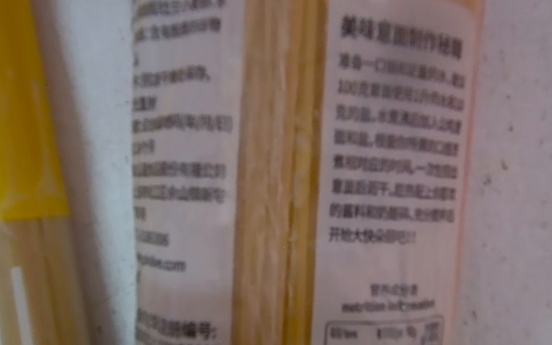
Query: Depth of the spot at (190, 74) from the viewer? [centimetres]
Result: About 7.1 cm
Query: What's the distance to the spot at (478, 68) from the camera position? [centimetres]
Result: About 8.9 cm
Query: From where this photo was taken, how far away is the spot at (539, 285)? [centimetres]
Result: About 8.3 cm
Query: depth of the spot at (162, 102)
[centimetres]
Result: About 7.2 cm
